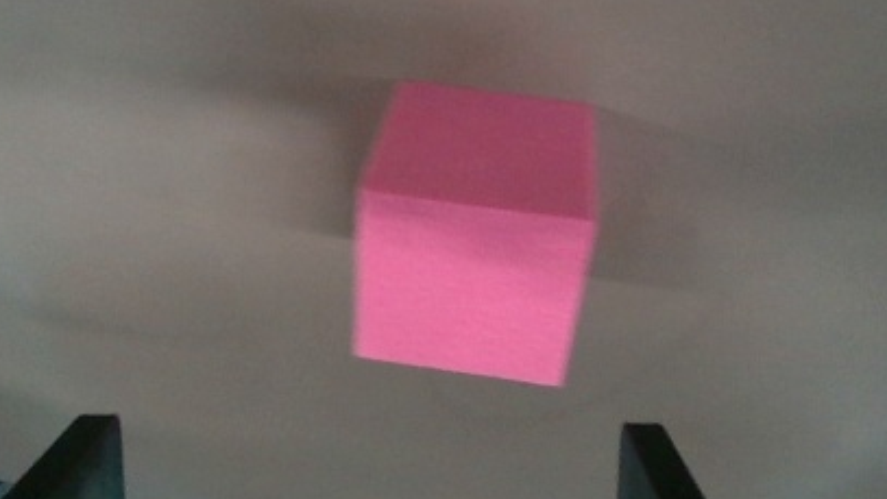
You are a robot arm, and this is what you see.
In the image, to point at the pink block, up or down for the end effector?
Up
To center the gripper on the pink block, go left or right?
Right
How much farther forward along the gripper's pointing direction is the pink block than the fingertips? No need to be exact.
Around 5 cm
